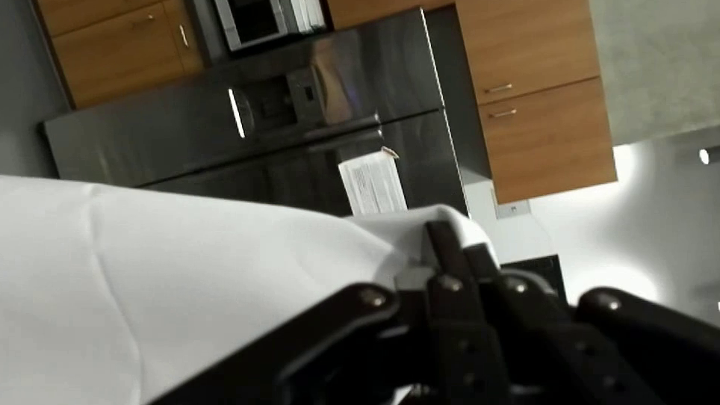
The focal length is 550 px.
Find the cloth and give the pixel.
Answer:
(63, 290)

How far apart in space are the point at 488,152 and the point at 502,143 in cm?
6.5

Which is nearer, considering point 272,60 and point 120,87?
point 272,60

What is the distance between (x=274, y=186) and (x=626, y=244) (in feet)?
8.399

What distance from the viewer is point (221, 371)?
9.4cm

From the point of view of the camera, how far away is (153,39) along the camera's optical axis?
2.229 meters

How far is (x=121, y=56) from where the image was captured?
7.435ft

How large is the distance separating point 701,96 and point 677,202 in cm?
101.9

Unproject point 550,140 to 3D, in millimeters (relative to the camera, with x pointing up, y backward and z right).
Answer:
(239, -2101, 727)

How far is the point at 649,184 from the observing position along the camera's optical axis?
3502 millimetres

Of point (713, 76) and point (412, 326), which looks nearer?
point (412, 326)

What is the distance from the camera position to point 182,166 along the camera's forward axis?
7.056ft

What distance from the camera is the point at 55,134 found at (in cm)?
225.3

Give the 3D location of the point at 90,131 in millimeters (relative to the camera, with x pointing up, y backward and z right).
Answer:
(287, -2215, -1095)

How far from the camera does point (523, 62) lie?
2.055 meters

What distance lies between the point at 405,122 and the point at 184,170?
2.934ft

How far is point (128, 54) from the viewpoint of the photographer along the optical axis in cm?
225.9

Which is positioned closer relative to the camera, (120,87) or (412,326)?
(412,326)
